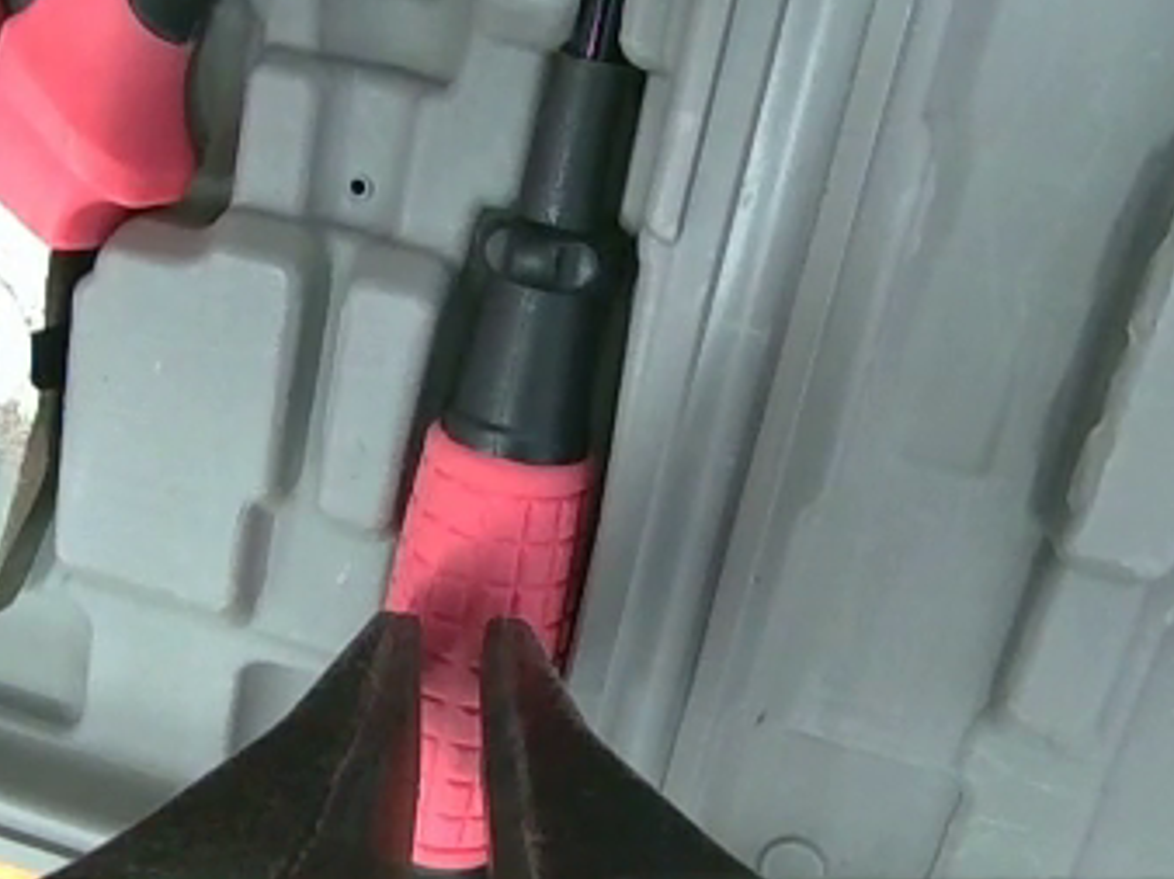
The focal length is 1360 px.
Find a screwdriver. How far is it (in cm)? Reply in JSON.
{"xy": [498, 519], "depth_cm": 14.4}
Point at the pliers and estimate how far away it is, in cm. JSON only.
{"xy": [67, 88], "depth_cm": 14.3}
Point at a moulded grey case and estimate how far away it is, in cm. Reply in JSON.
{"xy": [1116, 495], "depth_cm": 13.7}
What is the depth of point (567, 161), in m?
0.135
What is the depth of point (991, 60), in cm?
13.6
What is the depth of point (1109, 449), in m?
0.136
